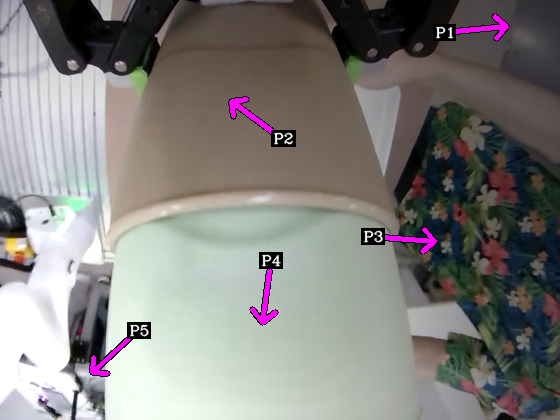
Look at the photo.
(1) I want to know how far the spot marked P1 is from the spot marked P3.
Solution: 164.1 cm
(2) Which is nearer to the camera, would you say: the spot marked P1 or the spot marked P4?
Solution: the spot marked P4
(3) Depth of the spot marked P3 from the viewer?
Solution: 66.3 cm
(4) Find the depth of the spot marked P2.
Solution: 7.0 cm
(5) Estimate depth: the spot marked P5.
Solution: 137.1 cm
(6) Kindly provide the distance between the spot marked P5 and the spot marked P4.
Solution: 190.6 cm
